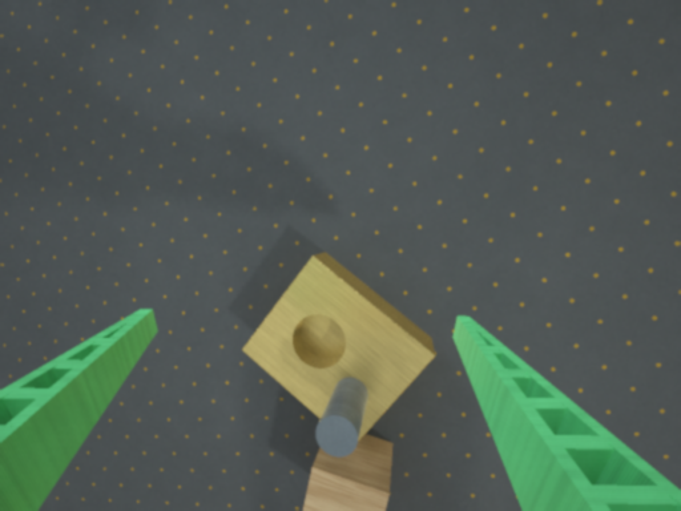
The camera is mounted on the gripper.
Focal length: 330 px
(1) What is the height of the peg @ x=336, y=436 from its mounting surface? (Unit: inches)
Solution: Approx. 1.5in.
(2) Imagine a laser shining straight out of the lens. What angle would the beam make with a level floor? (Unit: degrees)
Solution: Approx. 78°.
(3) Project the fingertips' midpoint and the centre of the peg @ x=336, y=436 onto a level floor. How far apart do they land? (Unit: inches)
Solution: Approx. 2.2in.
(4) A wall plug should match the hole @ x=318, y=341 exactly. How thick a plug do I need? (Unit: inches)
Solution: Approx. 1.2in.
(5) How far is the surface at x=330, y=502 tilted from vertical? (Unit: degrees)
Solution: Approx. 90°.
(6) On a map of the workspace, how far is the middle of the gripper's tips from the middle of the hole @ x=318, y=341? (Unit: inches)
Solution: Approx. 1.2in.
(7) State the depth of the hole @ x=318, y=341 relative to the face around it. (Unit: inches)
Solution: Approx. 0.6in.
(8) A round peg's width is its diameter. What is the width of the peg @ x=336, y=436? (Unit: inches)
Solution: Approx. 0.7in.
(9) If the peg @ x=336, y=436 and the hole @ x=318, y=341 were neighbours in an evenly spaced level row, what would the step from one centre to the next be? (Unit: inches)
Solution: Approx. 1.3in.
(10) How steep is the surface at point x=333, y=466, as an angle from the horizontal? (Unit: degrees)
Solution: Approx. 89°.
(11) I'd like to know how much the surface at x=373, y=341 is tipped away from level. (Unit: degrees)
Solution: Approx. 0°.
